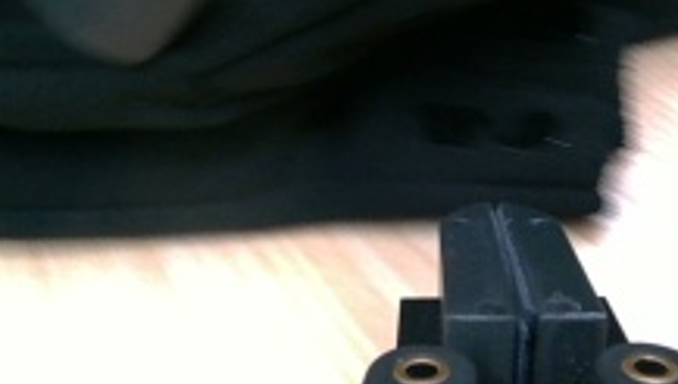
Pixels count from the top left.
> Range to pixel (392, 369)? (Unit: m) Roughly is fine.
around 0.07m
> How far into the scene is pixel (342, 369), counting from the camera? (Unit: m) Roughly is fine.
around 0.13m
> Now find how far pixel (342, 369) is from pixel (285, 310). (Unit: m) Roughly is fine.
around 0.02m
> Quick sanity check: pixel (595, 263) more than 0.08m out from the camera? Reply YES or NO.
YES
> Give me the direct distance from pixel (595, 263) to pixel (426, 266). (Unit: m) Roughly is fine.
around 0.04m
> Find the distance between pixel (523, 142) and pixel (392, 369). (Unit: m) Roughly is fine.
around 0.08m
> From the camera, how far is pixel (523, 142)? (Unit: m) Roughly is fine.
around 0.14m
